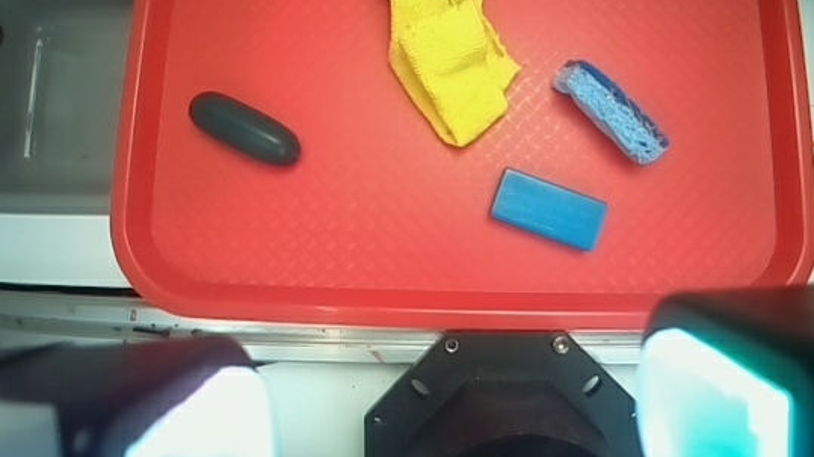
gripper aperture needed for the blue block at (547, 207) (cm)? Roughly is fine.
roughly 3 centimetres

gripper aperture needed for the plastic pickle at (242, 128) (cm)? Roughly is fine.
roughly 3 centimetres

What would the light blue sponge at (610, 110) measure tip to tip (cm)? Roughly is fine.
Somewhere around 8 centimetres.

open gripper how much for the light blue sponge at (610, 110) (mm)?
Approximately 24 millimetres.

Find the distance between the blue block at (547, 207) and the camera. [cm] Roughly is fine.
Roughly 28 centimetres.

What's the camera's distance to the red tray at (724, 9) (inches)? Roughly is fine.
Estimated at 12 inches.

